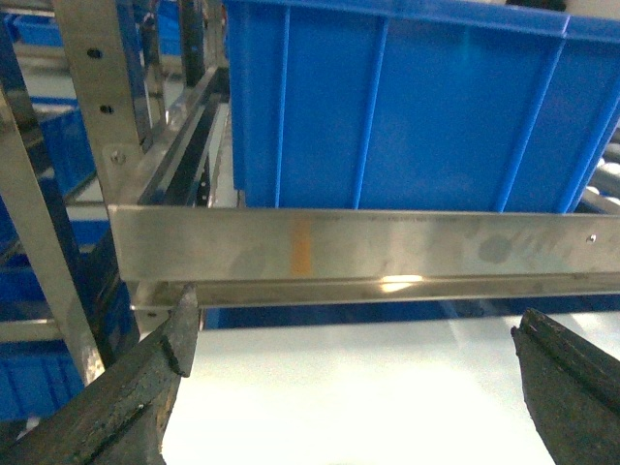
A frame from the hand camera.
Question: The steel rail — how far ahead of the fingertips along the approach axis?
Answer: 215 mm forward.

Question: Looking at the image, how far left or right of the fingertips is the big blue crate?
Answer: Looks like 59 mm right.

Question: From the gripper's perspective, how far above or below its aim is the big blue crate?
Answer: Target offset 8 mm up.

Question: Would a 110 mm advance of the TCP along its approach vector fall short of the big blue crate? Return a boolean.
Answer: True

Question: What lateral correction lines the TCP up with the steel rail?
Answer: 54 mm right, approximately.

